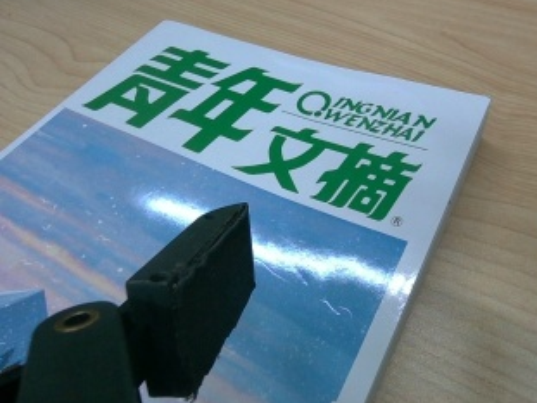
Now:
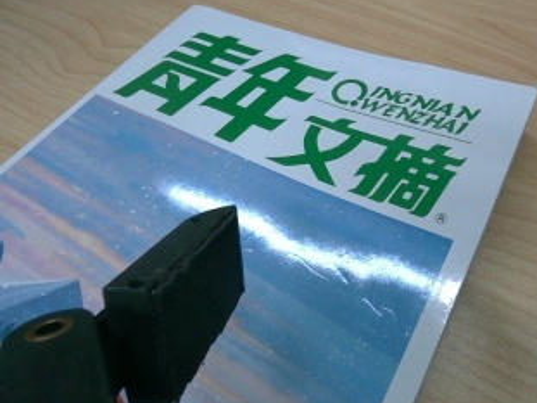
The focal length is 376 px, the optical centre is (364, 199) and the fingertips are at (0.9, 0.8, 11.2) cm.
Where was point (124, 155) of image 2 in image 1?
[92, 167]
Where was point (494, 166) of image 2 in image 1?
[447, 171]
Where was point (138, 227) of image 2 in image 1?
[105, 237]
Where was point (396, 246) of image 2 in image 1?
[354, 248]
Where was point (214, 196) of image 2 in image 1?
[181, 205]
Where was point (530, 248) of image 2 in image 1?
[485, 248]
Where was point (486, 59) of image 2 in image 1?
[446, 70]
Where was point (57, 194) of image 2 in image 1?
[24, 206]
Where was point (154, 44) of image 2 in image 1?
[125, 58]
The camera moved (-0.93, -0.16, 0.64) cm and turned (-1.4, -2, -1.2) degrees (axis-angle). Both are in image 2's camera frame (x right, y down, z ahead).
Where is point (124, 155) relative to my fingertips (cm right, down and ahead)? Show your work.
Match in image 1: (92, 167)
Lens distortion: small
Without the rotation = (92, 167) rotated by (1.4, 2, 1.2) degrees = (112, 153)
Parallax in x = 112 - 124 = -12 px
Pixels from centre = 112 - 364 = -252 px
Depth = (focal length * move right - pixels from centre * move ahead) / parallax = (376 * (-0.93) - (-252) * 0.64) / (-12) = (-349.68 - (-161.28)) / (-12) = -188.4 / (-12) = 15.7 cm
Right of the camera = (x - centre x) * depth / focal length = (124 - 364) * 15.7 / 376 = -10.0 cm
Down from the camera = (y - centre y) * depth / focal length = (155 - 199) * 15.7 / 376 = -1.8 cm
From the fingertips = (right, down, depth) - fingertips = (-10.0, -1.8, 15.7) - (0.9, 0.8, 11.2) = (-10.9, -2.6, 4.5) cm
If I closed now, would that point be between the fingertips? no
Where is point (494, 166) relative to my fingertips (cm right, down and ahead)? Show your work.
Match in image 1: (447, 171)
Lens distortion: small
Without the rotation = (447, 171) rotated by (1.4, 2, 1.2) degrees = (462, 163)
Parallax in x = 462 - 494 = -32 px
Pixels from centre = 462 - 364 = 98 px
Depth = (focal length * move right - pixels from centre * move ahead) / parallax = (376 * (-0.93) - 98 * 0.64) / (-32) = (-349.68 - 62.72) / (-32) = -412.4 / (-32) = 12.9 cm
Right of the camera = (x - centre x) * depth / focal length = (494 - 364) * 12.9 / 376 = 4.5 cm
Down from the camera = (y - centre y) * depth / focal length = (166 - 199) * 12.9 / 376 = -1.1 cm
From the fingertips = (right, down, depth) - fingertips = (4.5, -1.1, 12.9) - (0.9, 0.8, 11.2) = (3.6, -1.9, 1.7) cm
If I closed now, would that point be between the fingertips? no
